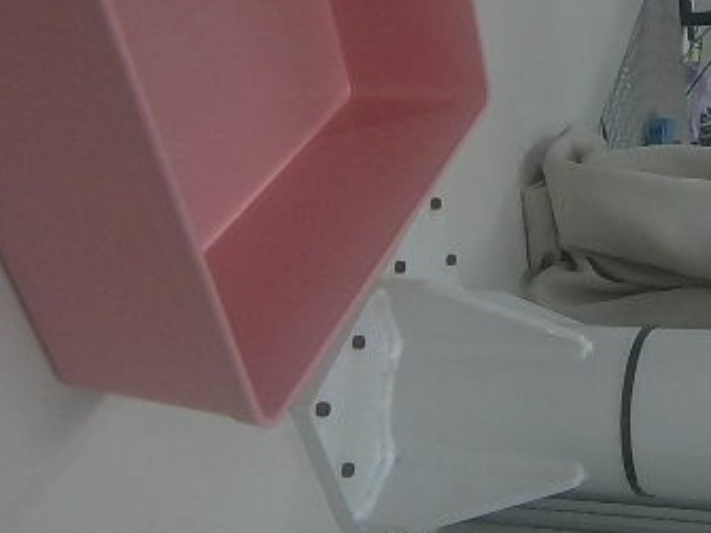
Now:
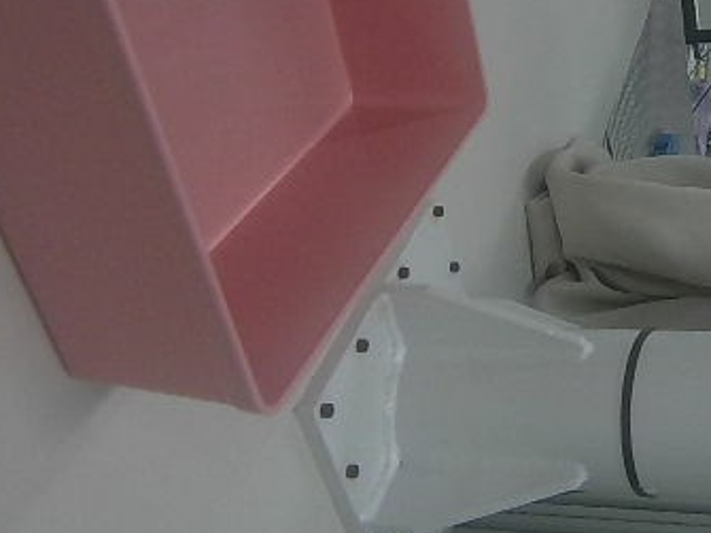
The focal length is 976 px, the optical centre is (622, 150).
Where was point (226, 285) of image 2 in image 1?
[222, 287]
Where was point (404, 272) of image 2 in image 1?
[400, 266]
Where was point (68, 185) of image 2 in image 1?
[62, 192]
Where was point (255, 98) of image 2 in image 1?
[252, 92]
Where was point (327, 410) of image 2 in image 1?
[324, 409]
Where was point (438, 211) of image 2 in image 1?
[435, 203]
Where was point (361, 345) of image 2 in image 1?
[358, 341]
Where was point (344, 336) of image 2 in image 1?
[342, 336]
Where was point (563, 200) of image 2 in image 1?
[560, 190]
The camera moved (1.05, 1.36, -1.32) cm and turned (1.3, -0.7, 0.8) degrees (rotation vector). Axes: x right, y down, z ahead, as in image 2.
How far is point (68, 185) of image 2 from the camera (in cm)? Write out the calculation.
Match in image 1: (62, 192)
Lens distortion: small
With the camera's turn undone = (62, 192) rotated by (-1.3, 0.7, -0.8) degrees = (78, 222)
Shift in y = 222 - 185 = 37 px
Pixels from centre = 222 - 150 = 72 px
Depth = (focal length × move down - pixels from centre × move ahead) / shift = (976 × 1.36 - 72 × (-1.32)) / 37 = (1327.36 - (-95.04)) / 37 = 1422.4 / 37 = 38.4 cm
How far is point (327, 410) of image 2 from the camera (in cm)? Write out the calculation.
Match in image 1: (324, 409)
Lens distortion: small
With the camera's turn undone = (324, 409) rotated by (-1.3, 0.7, -0.8) degrees = (339, 436)
Shift in y = 436 - 410 = 26 px
Pixels from centre = 436 - 150 = 286 px
Depth = (focal length × move down - pixels from centre × move ahead) / shift = (976 × 1.36 - 286 × (-1.32)) / 26 = (1327.36 - (-377.52)) / 26 = 1704.88 / 26 = 65.6 cm
